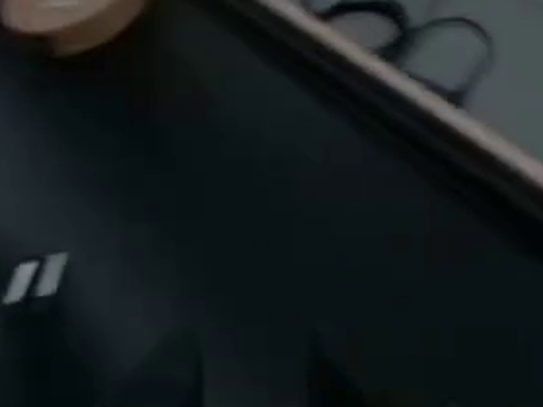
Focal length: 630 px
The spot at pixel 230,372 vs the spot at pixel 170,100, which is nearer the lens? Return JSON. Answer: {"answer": "spot at pixel 230,372"}
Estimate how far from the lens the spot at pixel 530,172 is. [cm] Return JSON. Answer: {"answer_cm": 38.9}
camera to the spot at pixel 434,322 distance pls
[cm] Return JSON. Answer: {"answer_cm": 36.4}
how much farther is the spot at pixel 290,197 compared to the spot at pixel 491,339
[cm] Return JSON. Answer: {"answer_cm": 7.8}
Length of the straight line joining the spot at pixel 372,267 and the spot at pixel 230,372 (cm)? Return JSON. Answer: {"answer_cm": 10.6}
